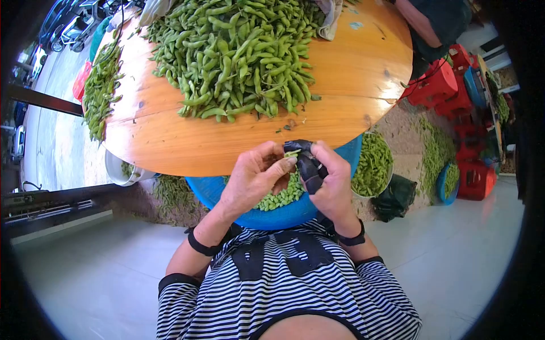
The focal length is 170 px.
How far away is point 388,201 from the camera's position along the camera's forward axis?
3.308 feet

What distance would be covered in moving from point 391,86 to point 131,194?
1609mm

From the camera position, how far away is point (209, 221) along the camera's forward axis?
9.64 inches

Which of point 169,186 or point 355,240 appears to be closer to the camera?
point 355,240

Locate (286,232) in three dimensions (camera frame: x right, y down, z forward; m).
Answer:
(0.050, 0.156, 0.353)

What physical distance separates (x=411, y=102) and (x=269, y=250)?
1661mm

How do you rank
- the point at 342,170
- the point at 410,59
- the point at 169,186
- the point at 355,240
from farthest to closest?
the point at 169,186 → the point at 410,59 → the point at 355,240 → the point at 342,170

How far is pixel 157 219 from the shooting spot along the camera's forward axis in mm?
1041

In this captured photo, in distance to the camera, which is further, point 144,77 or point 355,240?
point 144,77

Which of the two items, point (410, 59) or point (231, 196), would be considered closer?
point (231, 196)

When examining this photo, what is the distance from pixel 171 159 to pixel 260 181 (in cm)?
19.0

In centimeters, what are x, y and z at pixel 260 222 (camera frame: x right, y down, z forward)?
(-0.7, 14.4, 38.7)

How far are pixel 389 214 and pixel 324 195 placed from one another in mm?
1248

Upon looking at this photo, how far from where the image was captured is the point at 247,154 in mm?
241

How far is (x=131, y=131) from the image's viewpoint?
30.6 cm

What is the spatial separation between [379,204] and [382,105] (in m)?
1.049

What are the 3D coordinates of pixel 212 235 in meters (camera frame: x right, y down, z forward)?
(-0.081, 0.119, 0.250)

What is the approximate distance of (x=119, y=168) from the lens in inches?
32.57

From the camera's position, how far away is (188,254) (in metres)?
0.261

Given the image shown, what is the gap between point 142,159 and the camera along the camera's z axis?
30.3 cm

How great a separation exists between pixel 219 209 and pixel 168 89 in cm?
26.8

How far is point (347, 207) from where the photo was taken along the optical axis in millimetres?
228

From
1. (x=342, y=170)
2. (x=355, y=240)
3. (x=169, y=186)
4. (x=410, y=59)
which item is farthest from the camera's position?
(x=169, y=186)
